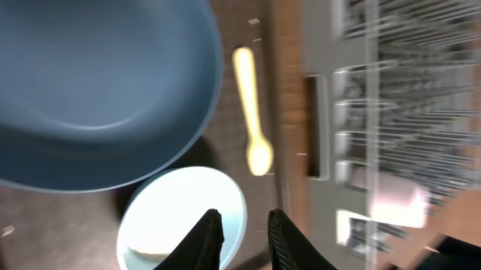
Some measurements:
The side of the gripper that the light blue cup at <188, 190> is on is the left.
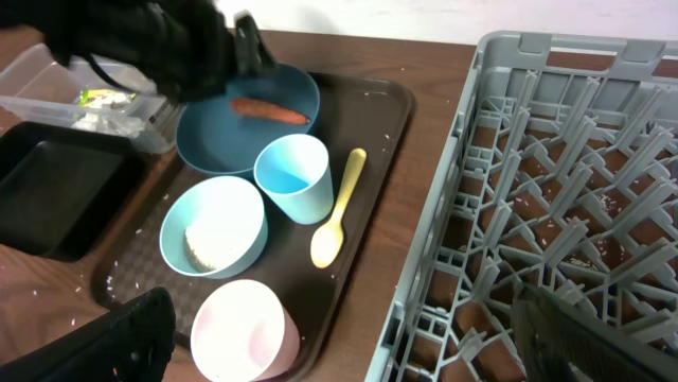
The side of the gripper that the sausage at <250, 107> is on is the left.
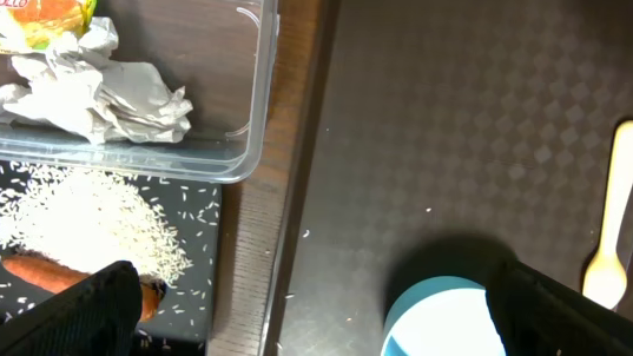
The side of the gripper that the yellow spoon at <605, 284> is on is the right.
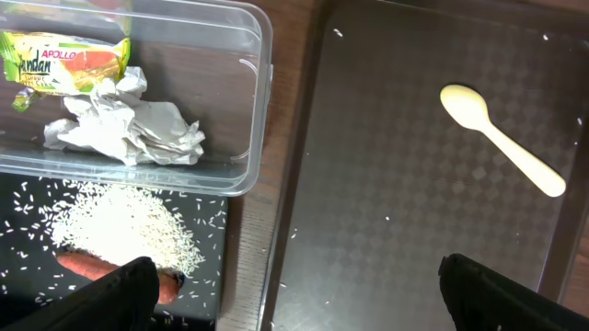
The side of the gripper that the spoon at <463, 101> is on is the right.
